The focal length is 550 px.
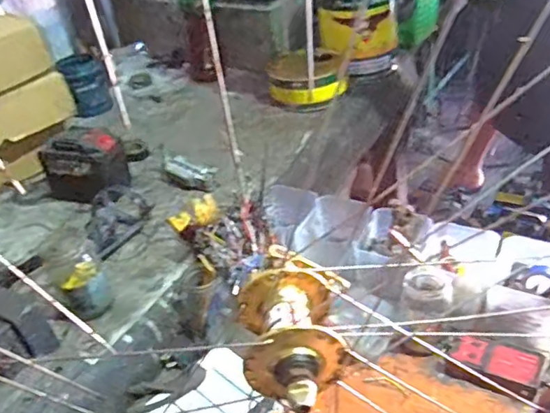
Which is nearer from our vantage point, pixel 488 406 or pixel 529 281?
pixel 488 406

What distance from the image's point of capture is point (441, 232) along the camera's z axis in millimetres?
746

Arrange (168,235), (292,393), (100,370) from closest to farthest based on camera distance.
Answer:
1. (292,393)
2. (100,370)
3. (168,235)

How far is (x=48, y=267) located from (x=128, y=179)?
292 mm

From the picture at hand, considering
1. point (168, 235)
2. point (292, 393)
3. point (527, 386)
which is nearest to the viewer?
point (292, 393)

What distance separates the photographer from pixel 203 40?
1.290 metres

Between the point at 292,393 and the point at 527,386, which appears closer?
the point at 292,393

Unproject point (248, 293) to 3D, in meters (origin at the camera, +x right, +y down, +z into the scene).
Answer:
(-0.017, 0.060, 0.371)

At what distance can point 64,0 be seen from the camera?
134.5 centimetres

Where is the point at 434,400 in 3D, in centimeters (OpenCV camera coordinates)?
(18.9, 22.9, 61.6)

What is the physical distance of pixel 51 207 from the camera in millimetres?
939

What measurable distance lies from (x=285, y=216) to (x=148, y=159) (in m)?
0.337

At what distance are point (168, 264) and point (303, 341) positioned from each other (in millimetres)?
488

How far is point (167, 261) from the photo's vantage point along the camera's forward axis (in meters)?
0.793

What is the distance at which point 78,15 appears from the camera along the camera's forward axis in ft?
4.513

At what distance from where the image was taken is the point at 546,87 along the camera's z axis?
0.956 meters

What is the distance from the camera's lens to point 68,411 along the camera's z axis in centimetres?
61.2

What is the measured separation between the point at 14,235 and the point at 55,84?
0.920 ft

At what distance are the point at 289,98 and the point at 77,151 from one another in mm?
431

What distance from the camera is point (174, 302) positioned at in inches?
28.93

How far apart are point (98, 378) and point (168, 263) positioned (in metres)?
0.197

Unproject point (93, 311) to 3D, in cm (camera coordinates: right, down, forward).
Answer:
(-22.2, 13.3, 68.9)
